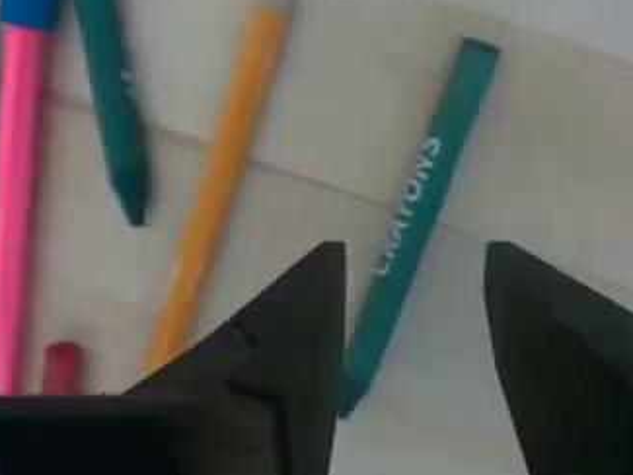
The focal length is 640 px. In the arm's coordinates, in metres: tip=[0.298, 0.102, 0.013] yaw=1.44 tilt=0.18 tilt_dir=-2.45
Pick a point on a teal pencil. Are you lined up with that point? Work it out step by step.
Teal pencil: at (417, 201)
Where the gripper would land: (422, 221)
Gap right in the picture ≈ -0.001 m
Gap up in the picture ≈ 0.004 m
Picture right, in the arm's axes = (cos(yaw), sin(yaw)) = (cos(1.44), sin(1.44)) = (0.130, 0.991)
Picture up, in the arm's axes = (-sin(yaw), cos(yaw)) = (-0.991, 0.130)
Move = gap right × picture right + gap up × picture up = -0.001 × (0.130, 0.991) + 0.004 × (-0.991, 0.130) = (-0.004, 0.000) m
Target = tip + move = (0.298, 0.102) + (-0.004, 0.000) = (0.294, 0.102) m
Length of the move = √((-0.004)² + 0.000²) = 0.004 m
Lined up (within 0.02 m)? 0.004 < 0.02, so yes
